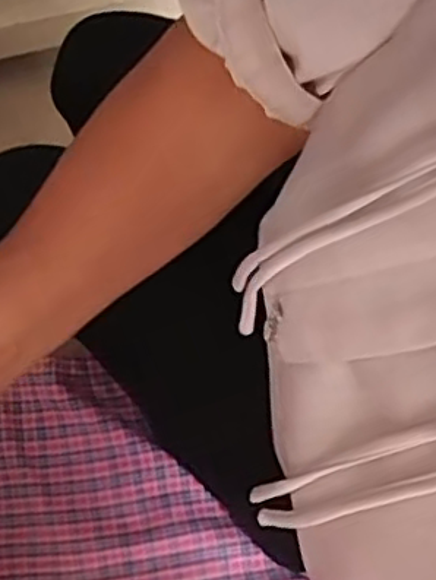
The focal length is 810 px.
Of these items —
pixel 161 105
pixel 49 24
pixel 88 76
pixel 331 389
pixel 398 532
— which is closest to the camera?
pixel 398 532

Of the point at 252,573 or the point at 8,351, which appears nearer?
the point at 8,351

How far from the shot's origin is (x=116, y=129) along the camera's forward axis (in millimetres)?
359

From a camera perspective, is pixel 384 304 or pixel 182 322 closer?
pixel 384 304

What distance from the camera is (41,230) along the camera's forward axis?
14.46 inches

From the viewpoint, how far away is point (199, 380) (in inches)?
20.73

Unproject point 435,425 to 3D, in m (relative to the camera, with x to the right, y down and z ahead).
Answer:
(0.062, 0.039, 0.247)

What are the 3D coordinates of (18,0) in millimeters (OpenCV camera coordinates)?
(-231, -335, 904)

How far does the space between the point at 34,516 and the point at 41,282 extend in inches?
7.86

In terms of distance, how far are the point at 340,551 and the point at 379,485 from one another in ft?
0.12

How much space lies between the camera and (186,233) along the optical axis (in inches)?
15.70

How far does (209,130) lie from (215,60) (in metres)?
0.03

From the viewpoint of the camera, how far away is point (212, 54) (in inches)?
13.86

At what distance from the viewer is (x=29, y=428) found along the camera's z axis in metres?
0.52

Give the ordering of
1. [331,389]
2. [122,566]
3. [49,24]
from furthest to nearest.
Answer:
[49,24], [122,566], [331,389]

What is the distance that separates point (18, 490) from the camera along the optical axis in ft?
1.69

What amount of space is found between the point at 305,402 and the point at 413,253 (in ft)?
0.24

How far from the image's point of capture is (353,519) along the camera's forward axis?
0.28 metres

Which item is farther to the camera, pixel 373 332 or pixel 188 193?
pixel 188 193

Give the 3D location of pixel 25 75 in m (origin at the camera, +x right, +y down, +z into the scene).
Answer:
(-0.245, -0.275, 1.004)

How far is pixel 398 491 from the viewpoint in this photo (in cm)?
25.7

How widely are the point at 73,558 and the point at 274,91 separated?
0.31m

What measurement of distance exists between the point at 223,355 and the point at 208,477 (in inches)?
3.06
